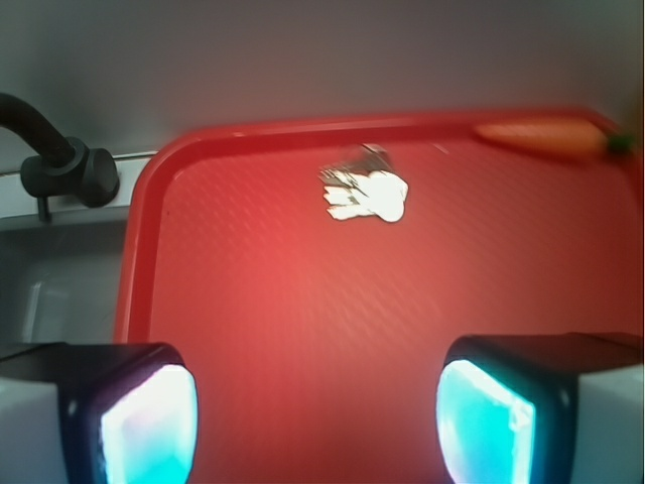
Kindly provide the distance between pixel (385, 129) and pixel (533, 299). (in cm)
Best guess: 16.7 centimetres.

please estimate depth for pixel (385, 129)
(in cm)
Depth: 26.4 centimetres.

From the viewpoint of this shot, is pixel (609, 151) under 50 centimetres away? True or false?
True

